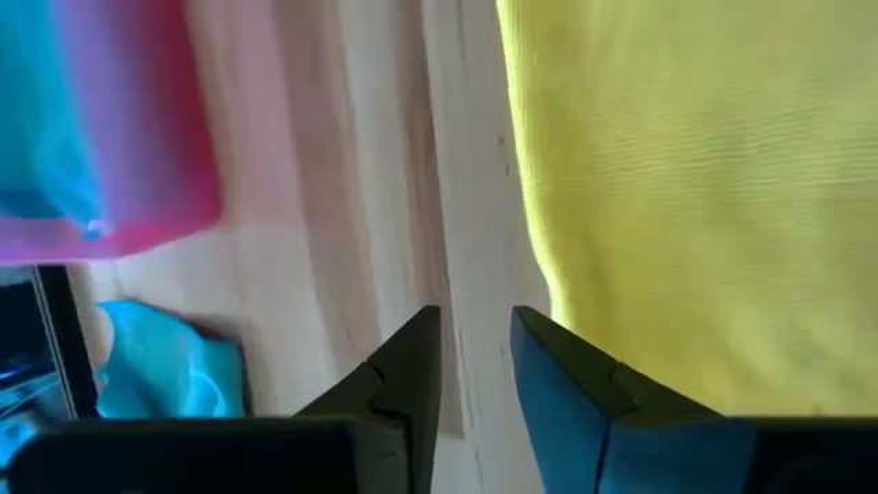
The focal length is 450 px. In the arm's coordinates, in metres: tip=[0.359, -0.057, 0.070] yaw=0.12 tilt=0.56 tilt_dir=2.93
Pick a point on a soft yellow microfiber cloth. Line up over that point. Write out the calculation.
Soft yellow microfiber cloth: pixel (696, 102)
Going straight down, the gripper lands at: (565, 271)
Offset right in the picture ≈ 0.039 m
Offset up in the picture ≈ 0.060 m
Picture right, in the arm's axes = (cos(yaw), sin(yaw)) = (cos(0.12), sin(0.12)) = (0.993, 0.120)
Picture up, in the arm's axes = (-sin(yaw), cos(yaw)) = (-0.120, 0.993)
Move = offset right × picture right + offset up × picture up = 0.039 × (0.993, 0.120) + 0.060 × (-0.120, 0.993) = (0.032, 0.064) m
Goal = tip + move = (0.359, -0.057) + (0.032, 0.064) = (0.391, 0.007) m
Length of the move = √(0.032² + 0.064²) = 0.072 m
Lined up to begin with (within 0.02 m)? 0.072 ≥ 0.02, so no
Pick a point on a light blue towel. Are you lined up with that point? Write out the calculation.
Light blue towel: pixel (172, 372)
Going straight down, the gripper lands at: (565, 271)
Offset right in the picture ≈ -0.287 m
Offset up in the picture ≈ -0.108 m
Picture right, in the arm's axes = (cos(yaw), sin(yaw)) = (cos(0.12), sin(0.12)) = (0.993, 0.120)
Picture up, in the arm's axes = (-sin(yaw), cos(yaw)) = (-0.120, 0.993)
Move = offset right × picture right + offset up × picture up = -0.287 × (0.993, 0.120) + (-0.108) × (-0.120, 0.993) = (-0.272, -0.142) m
Goal = tip + move = (0.359, -0.057) + (-0.272, -0.142) = (0.087, -0.199) m
Length of the move = √((-0.272)² + (-0.142)²) = 0.307 m
Lined up (within 0.02 m)? 0.307 ≥ 0.02, so no
